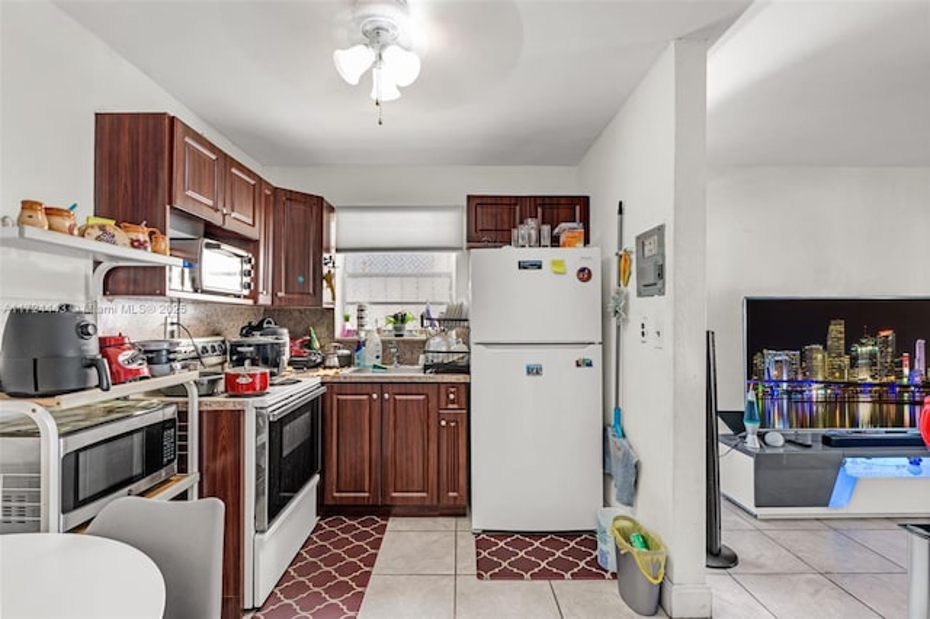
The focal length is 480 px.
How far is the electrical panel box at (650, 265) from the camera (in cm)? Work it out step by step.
Edge pixels: (651, 228), (651, 297)
Physical size ≈ 33.6 cm
Size in pixels = 297 - 228 = 69 px
Depth = focal length * physical size / size in pixels = 480 * 33.6 / 69 = 233.7 cm
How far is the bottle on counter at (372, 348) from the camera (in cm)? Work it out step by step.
Edge pixels: (372, 329), (372, 367)
Physical size ≈ 28.7 cm
Size in pixels = 367 - 329 = 38 px
Depth = focal length * physical size / size in pixels = 480 * 28.7 / 38 = 362.5 cm
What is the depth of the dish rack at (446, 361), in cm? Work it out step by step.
Edge pixels: (423, 361), (469, 361)
Physical size ≈ 31.4 cm
Size in pixels = 469 - 423 = 46 px
Depth = focal length * physical size / size in pixels = 480 * 31.4 / 46 = 327.7 cm
